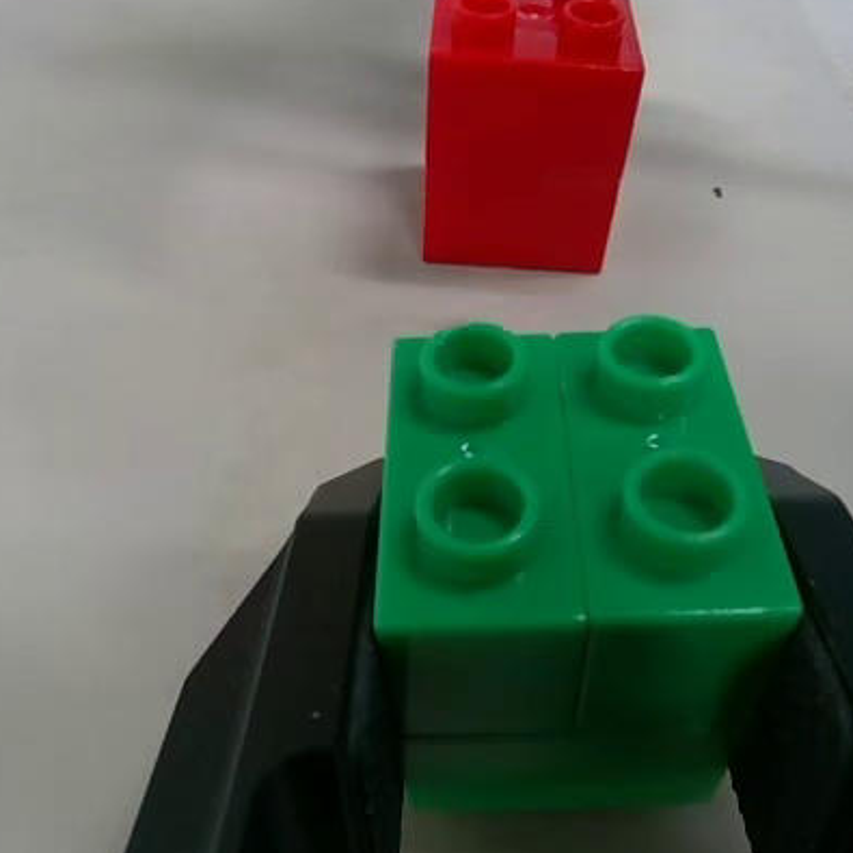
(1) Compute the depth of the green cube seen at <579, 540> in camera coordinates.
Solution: approximately 69 mm
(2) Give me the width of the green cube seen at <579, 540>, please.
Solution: approximately 33 mm
